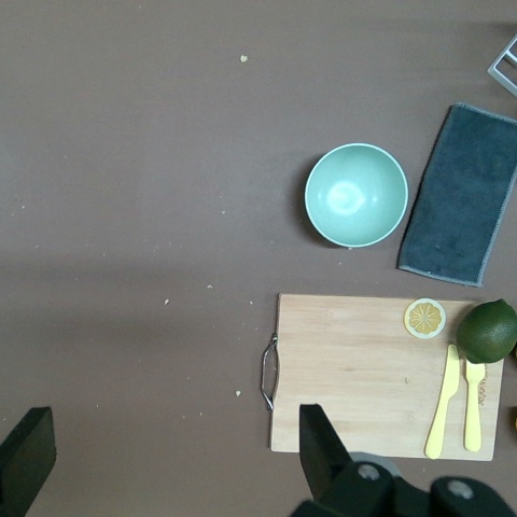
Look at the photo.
Check whether the width of the round blue bowl is under 20 centimetres. yep
What is the distance between the camera and the slice seen at column 423, row 317? Roughly is fine. Answer in a sentence. Measured from the camera, the slice seen at column 423, row 317 is 59 centimetres away.
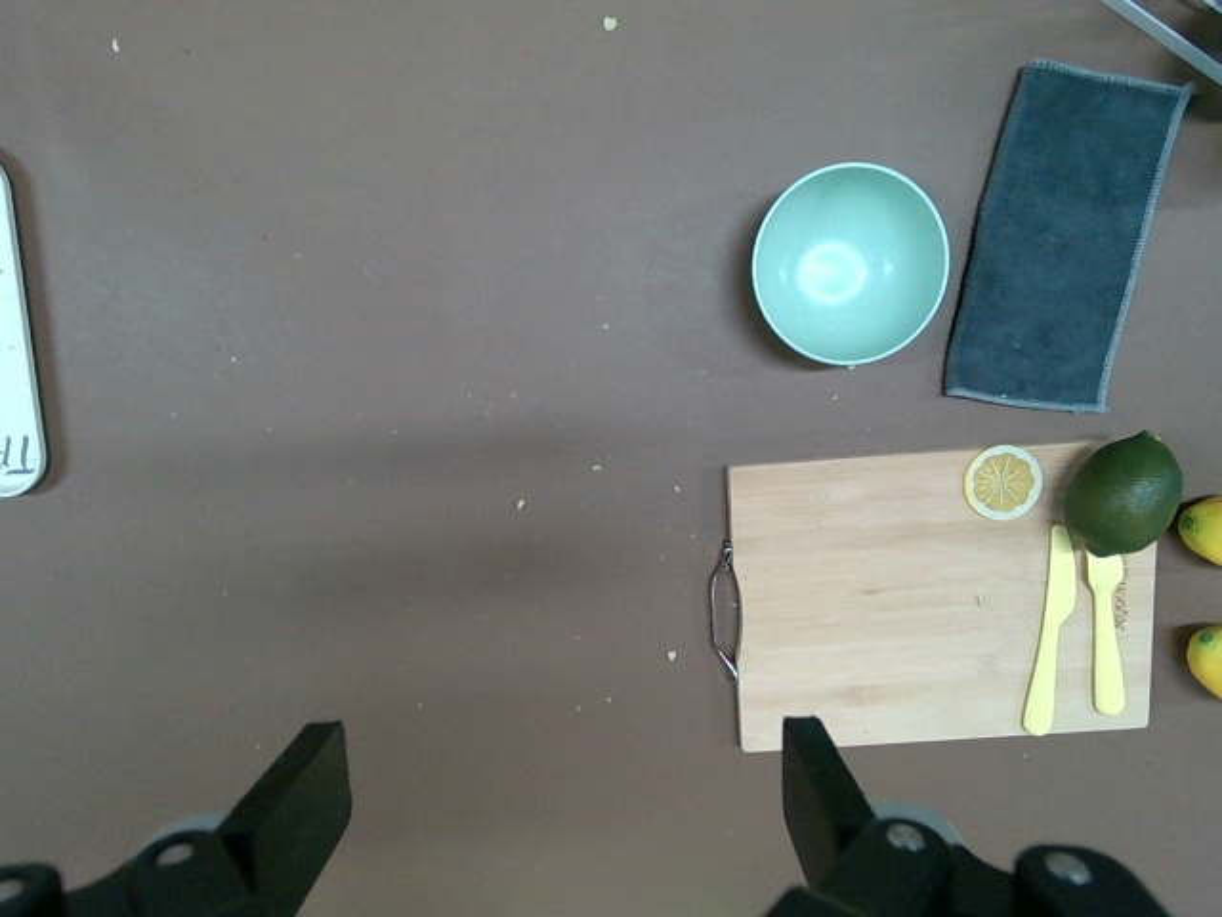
What is the distance between the camera and the round blue bowl? Roughly is fine. Answer in a sentence. Measured from the camera, the round blue bowl is 54 centimetres away.
